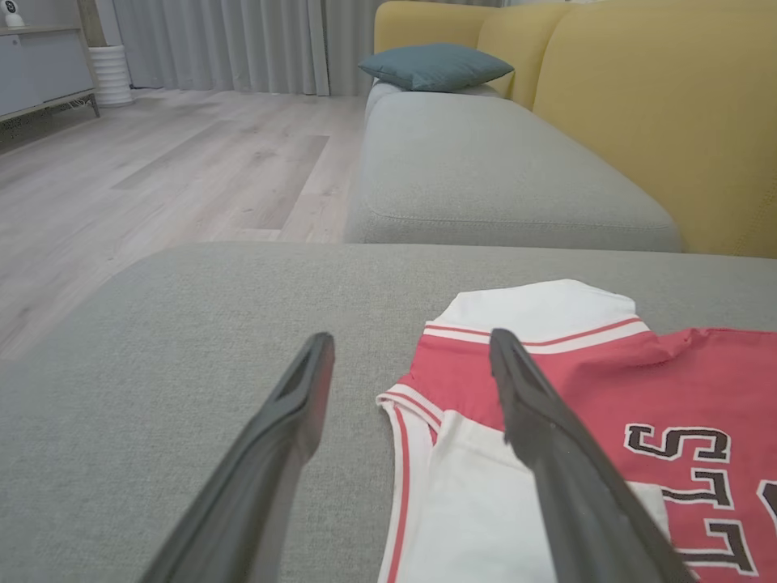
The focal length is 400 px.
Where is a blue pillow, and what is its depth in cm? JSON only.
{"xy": [447, 67], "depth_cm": 150.3}
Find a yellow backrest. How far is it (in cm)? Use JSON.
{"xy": [745, 100], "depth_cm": 57.3}
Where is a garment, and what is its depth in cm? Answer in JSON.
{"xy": [756, 419], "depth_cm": 25.1}
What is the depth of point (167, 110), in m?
2.615
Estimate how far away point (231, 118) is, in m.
2.497
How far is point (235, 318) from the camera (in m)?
0.325
